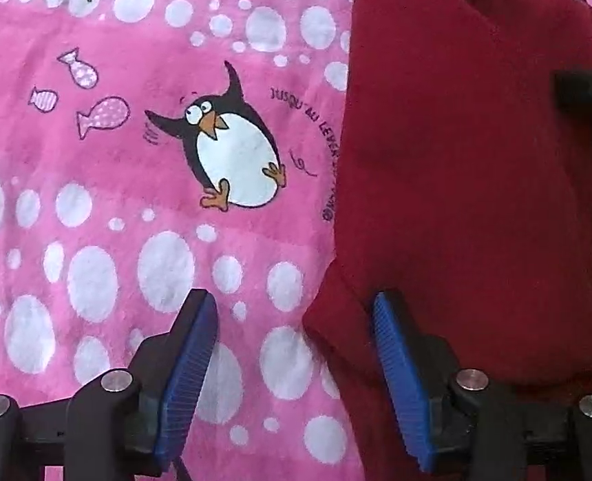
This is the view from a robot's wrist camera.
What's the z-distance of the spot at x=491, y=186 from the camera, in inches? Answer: Somewhere near 5.3 in.
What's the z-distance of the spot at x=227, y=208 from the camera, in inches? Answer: Somewhere near 5.4 in.
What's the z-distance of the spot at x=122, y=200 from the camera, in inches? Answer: Somewhere near 5.0 in.
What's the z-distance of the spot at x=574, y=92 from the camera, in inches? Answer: Somewhere near 5.4 in.
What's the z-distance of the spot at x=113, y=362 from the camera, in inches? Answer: Somewhere near 4.5 in.
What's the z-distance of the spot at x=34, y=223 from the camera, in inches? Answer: Somewhere near 4.7 in.
